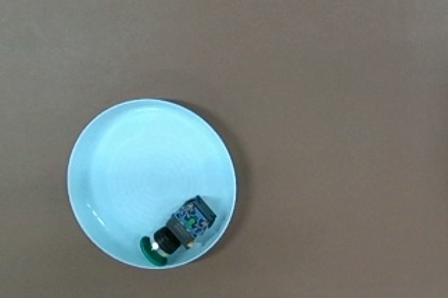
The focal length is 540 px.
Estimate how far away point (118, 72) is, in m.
0.583
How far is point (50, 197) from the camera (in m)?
0.606
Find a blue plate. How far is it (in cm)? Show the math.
Location: (121, 172)
Endpoints: (67, 183), (236, 183)
Apparent span = 236 - 67 = 169 px
Real span ≈ 18.7 cm
Depth = focal length * real span / apparent span = 540 * 18.7 / 169 = 59.8 cm
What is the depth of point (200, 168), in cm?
58.3
